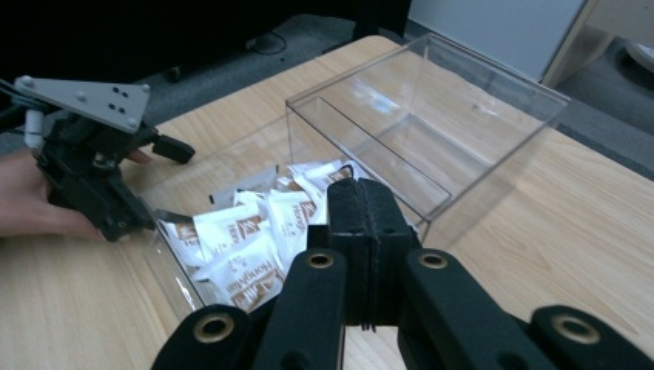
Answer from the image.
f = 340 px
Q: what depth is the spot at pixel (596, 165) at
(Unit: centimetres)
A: 38.3 cm
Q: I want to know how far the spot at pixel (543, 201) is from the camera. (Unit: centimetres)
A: 35.1 cm
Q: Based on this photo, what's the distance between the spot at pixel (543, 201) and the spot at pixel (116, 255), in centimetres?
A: 42.9 cm
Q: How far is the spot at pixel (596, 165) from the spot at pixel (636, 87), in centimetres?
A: 160.0 cm
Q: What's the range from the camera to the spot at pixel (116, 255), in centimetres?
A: 31.1 cm
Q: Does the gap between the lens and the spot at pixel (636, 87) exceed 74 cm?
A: Yes
